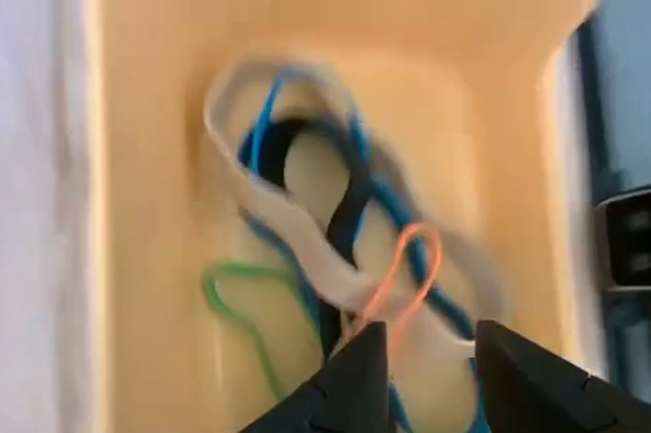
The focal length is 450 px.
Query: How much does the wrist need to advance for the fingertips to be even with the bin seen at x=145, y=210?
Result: Roughly 2.8in ahead of the tips.
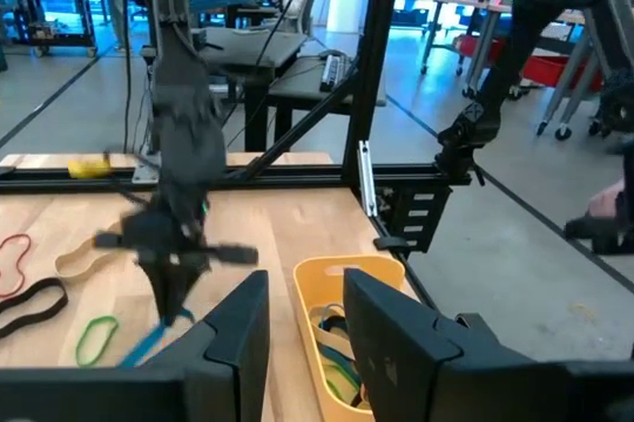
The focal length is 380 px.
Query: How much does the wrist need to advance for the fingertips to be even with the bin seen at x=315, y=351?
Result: Roughly 7.9in ahead of the tips.
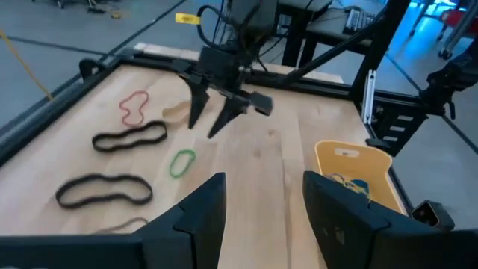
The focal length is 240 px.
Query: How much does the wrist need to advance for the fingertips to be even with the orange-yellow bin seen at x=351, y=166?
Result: Roughly 12.8in ahead of the tips.
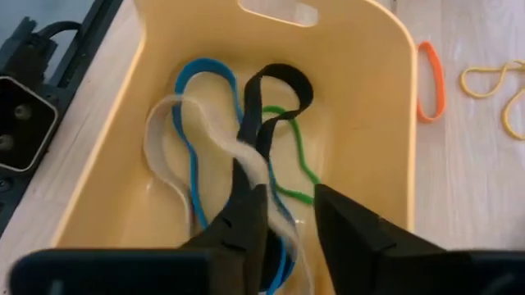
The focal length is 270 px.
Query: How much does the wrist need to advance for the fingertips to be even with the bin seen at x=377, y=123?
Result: Roughly 1.7in ahead of the tips.
